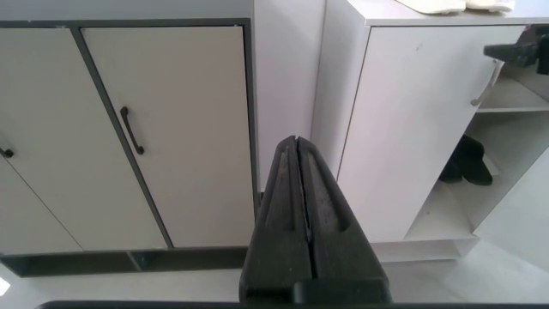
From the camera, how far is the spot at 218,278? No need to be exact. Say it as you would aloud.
Thirty-six inches
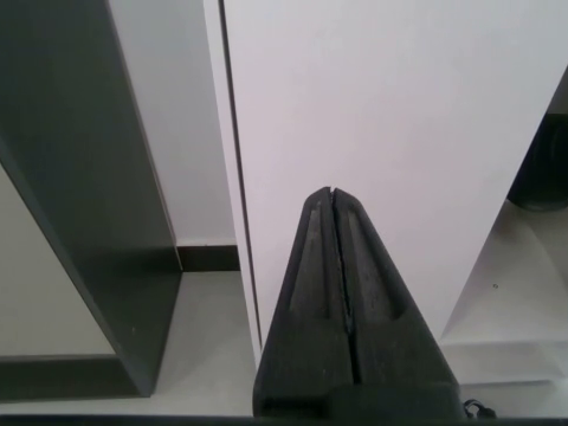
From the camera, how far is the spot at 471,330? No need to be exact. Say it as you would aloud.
Twenty-one inches
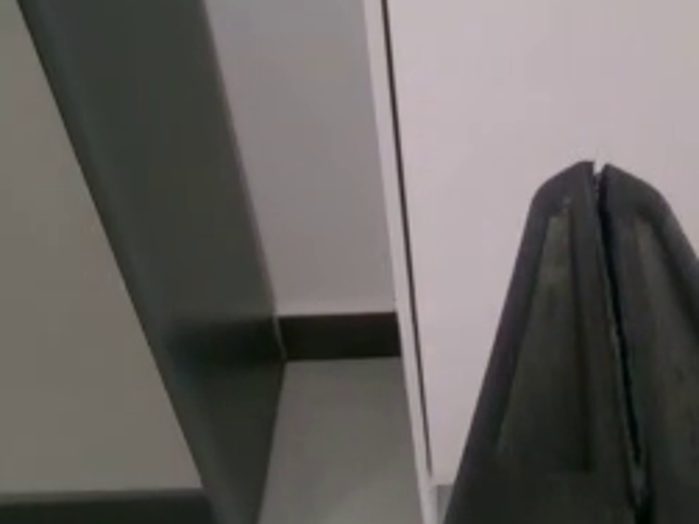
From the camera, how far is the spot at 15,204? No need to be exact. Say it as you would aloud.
Twenty-four inches
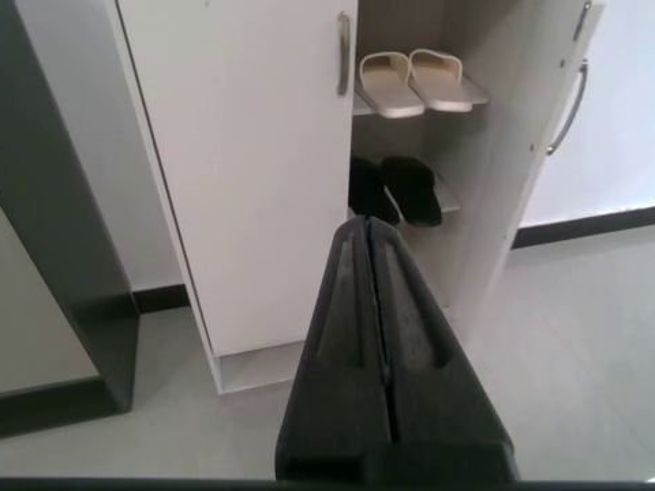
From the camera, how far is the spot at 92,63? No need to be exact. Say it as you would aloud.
Twenty-eight inches
